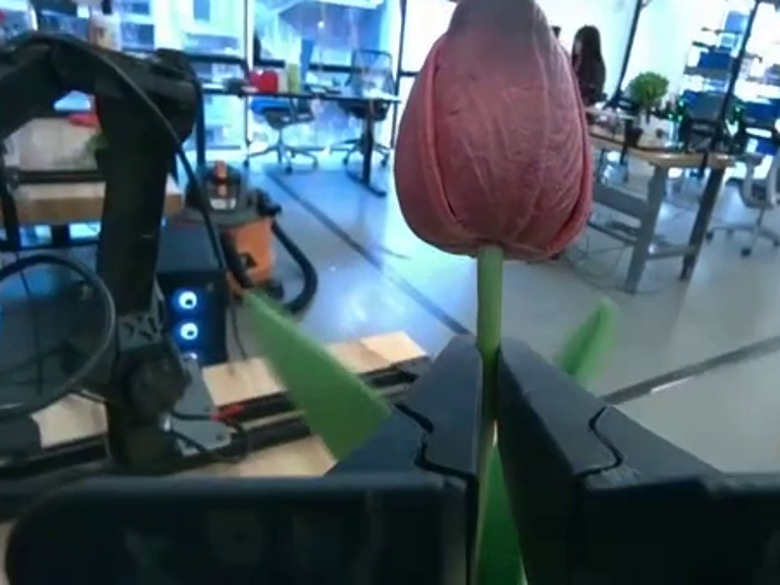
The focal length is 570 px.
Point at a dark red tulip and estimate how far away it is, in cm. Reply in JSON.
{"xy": [492, 158], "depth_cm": 9.6}
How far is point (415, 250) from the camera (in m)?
3.544
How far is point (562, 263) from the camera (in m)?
3.547
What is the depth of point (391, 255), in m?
3.440
